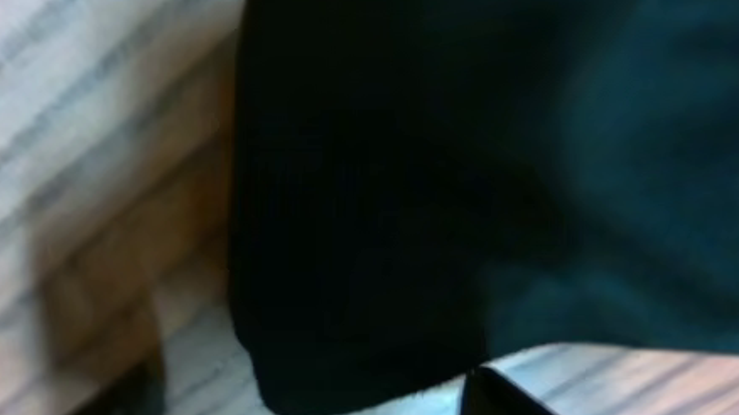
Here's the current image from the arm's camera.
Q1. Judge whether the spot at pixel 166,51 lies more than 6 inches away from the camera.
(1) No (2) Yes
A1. 1

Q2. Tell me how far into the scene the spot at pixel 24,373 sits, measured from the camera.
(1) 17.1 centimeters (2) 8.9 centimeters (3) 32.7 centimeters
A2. 2

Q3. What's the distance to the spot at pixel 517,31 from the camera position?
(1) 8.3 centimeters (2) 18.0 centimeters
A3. 1

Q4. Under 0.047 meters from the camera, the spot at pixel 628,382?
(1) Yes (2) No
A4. 2

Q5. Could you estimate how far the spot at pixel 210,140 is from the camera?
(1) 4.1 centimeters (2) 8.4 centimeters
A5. 2

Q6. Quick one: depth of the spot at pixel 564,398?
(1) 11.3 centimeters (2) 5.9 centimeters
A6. 1

